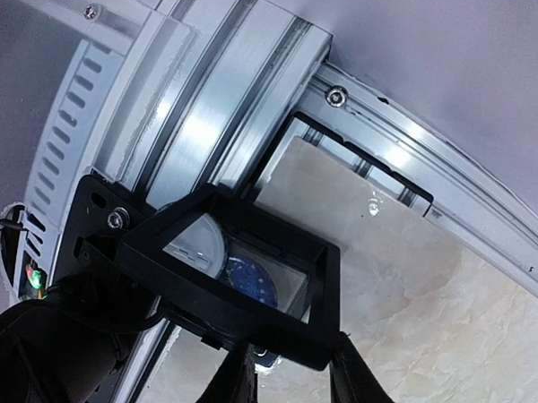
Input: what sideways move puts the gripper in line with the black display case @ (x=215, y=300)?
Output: 2.0 cm to the left
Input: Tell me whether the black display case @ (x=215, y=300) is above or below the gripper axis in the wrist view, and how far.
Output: 2.5 cm up
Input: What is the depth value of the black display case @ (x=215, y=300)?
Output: 7.9 cm
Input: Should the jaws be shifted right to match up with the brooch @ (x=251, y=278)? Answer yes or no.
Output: no
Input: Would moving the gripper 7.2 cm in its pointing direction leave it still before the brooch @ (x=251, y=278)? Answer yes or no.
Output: no
